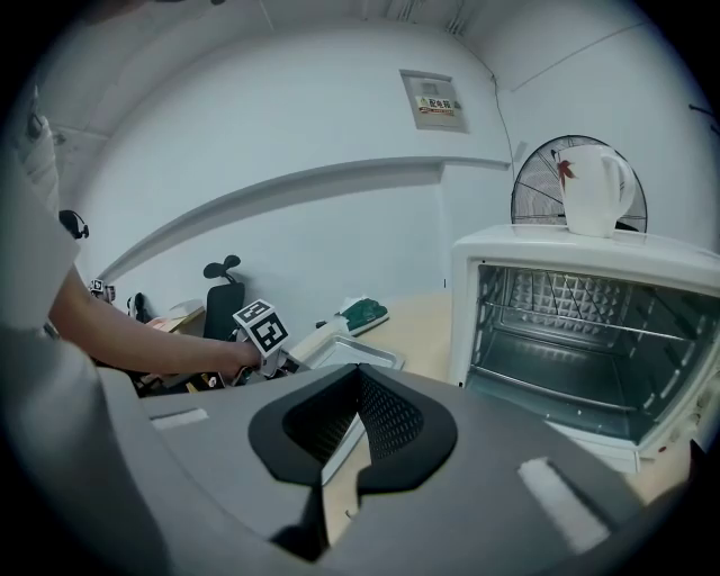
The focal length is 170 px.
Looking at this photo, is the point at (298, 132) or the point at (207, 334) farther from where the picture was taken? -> point at (207, 334)
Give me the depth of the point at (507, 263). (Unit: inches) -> 5
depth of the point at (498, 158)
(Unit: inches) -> 36
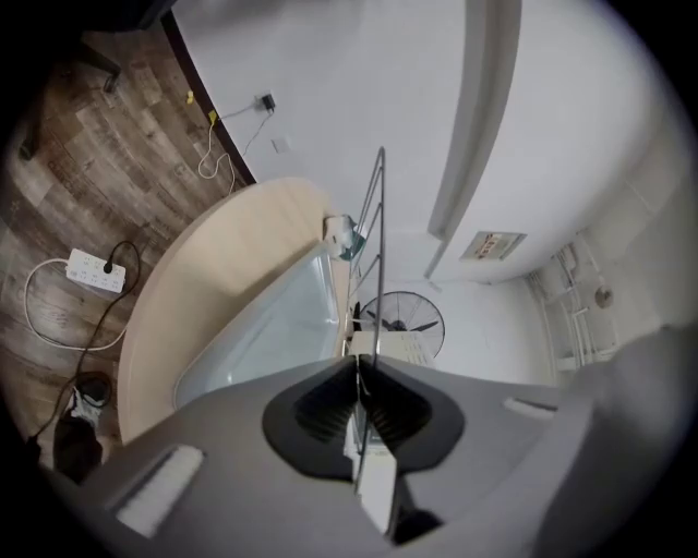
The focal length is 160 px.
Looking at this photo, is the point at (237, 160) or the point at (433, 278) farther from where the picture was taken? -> point at (433, 278)
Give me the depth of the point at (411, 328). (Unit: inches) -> 51
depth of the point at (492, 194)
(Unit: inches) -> 29
